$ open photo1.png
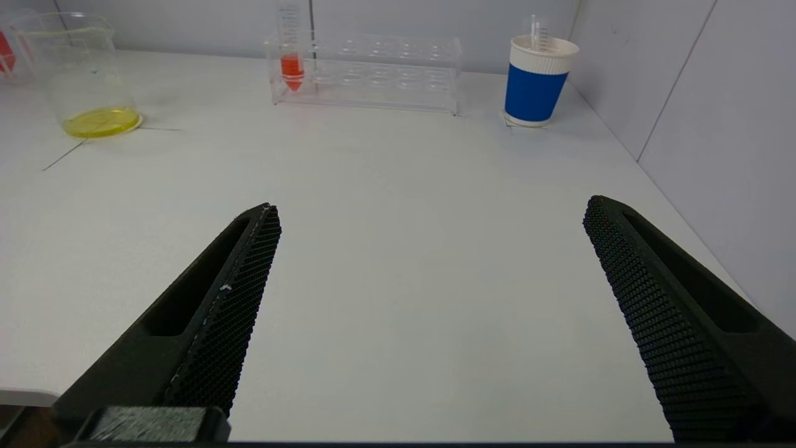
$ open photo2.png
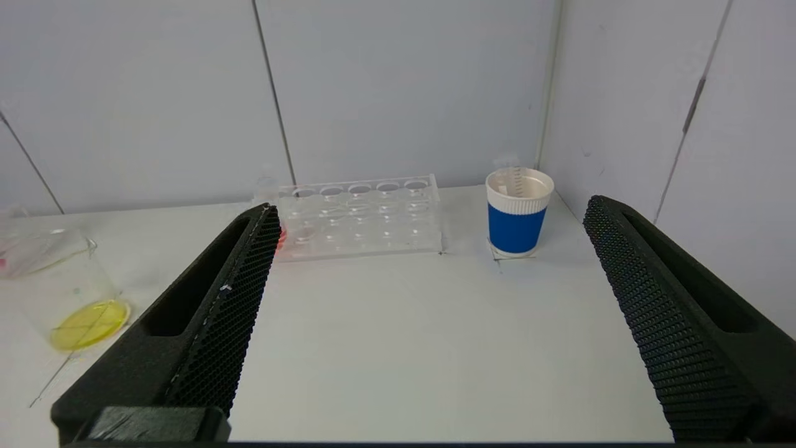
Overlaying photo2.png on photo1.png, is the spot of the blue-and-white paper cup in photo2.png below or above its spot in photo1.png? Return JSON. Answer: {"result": "below"}
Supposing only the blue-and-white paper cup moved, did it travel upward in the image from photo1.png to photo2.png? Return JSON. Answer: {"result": "no"}
